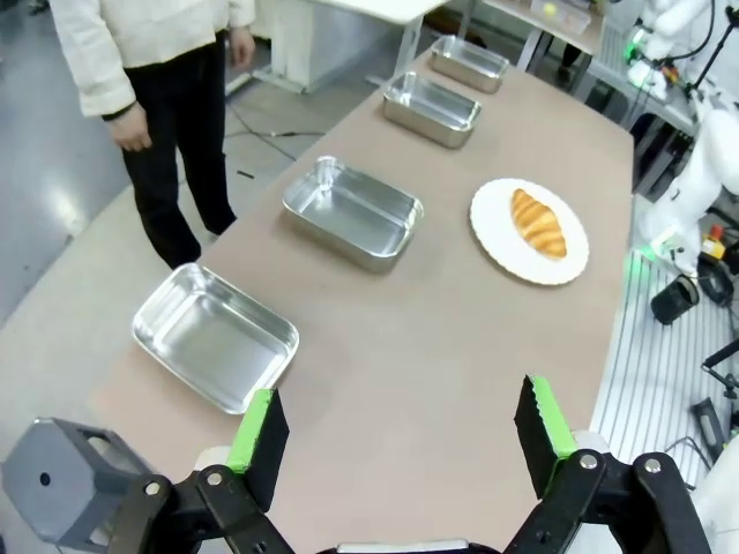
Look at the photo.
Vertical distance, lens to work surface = 497mm
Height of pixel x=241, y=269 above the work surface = 0mm
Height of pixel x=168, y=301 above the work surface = 28mm
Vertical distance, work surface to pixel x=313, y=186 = 27mm
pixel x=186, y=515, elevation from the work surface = 388mm
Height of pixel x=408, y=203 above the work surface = 44mm
